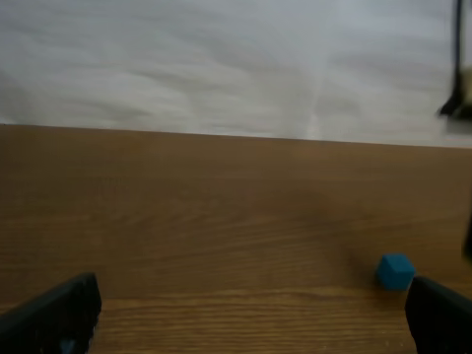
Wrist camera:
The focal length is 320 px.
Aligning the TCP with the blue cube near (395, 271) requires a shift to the right.
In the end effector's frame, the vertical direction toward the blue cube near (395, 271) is down.
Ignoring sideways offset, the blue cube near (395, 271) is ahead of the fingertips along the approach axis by 19.1 centimeters.
